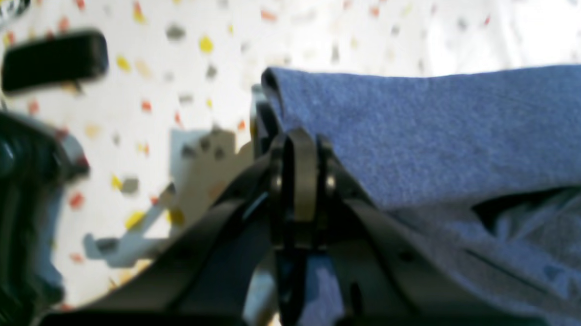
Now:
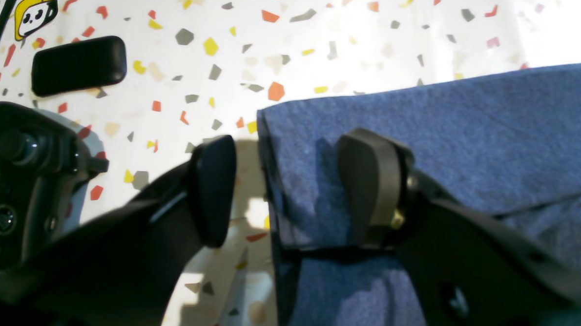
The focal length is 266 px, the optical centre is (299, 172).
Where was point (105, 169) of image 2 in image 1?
[86, 176]
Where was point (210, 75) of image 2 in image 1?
[206, 74]
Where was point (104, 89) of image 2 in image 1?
[83, 88]
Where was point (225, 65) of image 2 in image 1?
[223, 64]
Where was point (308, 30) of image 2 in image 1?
[309, 30]
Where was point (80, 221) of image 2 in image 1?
[58, 235]
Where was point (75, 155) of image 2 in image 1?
[57, 162]
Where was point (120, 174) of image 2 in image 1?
[105, 181]
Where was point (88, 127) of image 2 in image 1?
[65, 130]
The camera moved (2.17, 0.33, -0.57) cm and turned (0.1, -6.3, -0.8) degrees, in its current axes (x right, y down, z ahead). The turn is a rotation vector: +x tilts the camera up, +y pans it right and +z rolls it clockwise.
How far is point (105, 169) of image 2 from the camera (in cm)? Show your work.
Match in image 1: (86, 176)
Lens distortion: small
With the camera's turn undone = (86, 176) rotated by (-0.1, 6.3, 0.8) degrees = (130, 174)
Shift in x = 130 - 105 = 25 px
Pixels from centre = 130 - 299 = -169 px
Depth = (focal length · move right - pixels from centre · move ahead) / shift = (266 · 2.17 - (-169) · (-0.57)) / 25 = (577.22 - 96.33) / 25 = 480.89 / 25 = 19.2 cm
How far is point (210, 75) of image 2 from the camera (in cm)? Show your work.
Match in image 1: (206, 74)
Lens distortion: small
With the camera's turn undone = (206, 74) rotated by (-0.1, 6.3, 0.8) degrees = (239, 77)
Shift in x = 239 - 210 = 29 px
Pixels from centre = 239 - 299 = -60 px
Depth = (focal length · move right - pixels from centre · move ahead) / shift = (266 · 2.17 - (-60) · (-0.57)) / 29 = (577.22 - 34.2) / 29 = 543.02 / 29 = 18.7 cm
